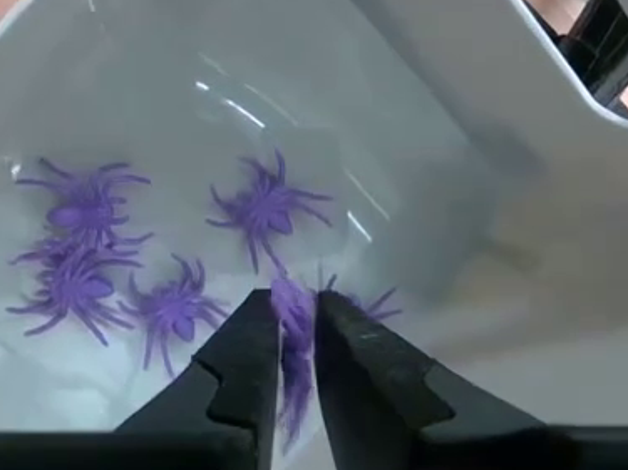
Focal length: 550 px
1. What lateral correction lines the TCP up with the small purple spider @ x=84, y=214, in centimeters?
5.4 centimeters left
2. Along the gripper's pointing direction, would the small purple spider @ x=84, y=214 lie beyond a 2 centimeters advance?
yes
